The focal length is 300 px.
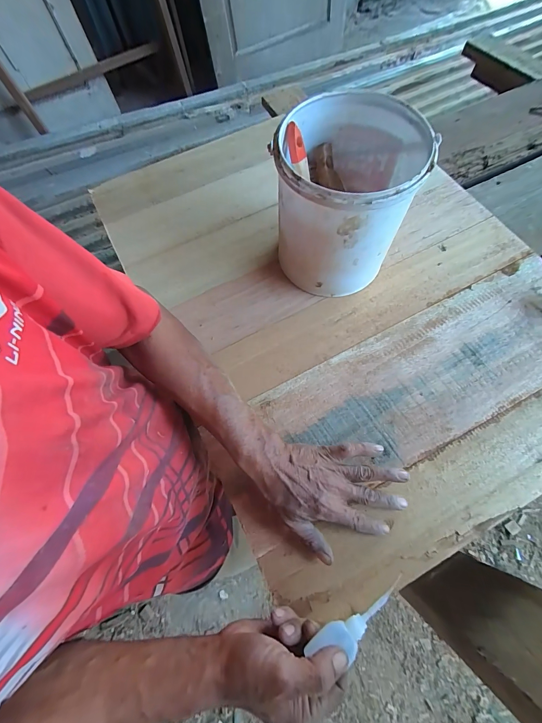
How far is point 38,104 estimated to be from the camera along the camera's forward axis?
1.776 m

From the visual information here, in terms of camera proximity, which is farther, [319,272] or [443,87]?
[443,87]

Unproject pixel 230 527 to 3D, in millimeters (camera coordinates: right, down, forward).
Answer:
(-73, 298, 543)

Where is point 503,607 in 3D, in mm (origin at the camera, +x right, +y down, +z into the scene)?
(293, 309, 384)

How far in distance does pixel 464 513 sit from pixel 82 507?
1.365 ft

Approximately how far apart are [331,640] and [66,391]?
0.330m

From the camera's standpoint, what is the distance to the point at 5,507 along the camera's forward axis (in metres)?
0.163

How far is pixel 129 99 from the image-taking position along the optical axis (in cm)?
195.3

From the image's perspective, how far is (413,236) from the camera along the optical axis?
0.526 metres

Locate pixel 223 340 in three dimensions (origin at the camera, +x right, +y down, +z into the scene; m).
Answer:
(-0.074, -0.032, 0.467)

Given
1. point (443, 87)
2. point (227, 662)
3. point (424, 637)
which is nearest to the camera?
point (227, 662)

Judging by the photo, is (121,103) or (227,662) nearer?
(227,662)

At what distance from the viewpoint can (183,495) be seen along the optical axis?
373mm

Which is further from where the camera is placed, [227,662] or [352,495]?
[352,495]

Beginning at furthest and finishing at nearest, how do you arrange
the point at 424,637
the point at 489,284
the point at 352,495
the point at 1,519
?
the point at 424,637 > the point at 489,284 > the point at 352,495 > the point at 1,519

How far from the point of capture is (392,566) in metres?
0.357

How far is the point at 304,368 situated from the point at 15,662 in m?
0.378

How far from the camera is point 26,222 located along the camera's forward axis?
224 mm

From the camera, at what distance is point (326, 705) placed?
275 mm

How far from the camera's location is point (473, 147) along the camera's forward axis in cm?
64.9

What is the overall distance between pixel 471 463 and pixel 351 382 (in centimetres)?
18.3

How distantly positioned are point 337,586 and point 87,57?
2.701 meters

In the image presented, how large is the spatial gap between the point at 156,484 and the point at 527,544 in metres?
1.390
